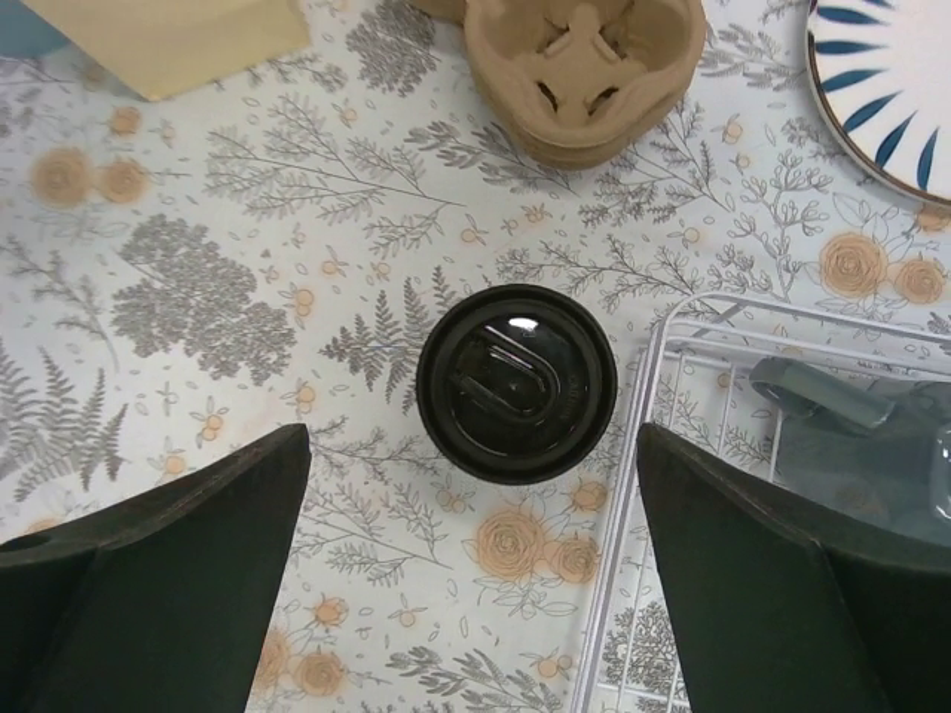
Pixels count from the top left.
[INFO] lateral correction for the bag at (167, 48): left by 175 millimeters
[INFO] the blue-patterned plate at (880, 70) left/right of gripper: right
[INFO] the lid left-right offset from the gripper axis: right by 18 millimeters
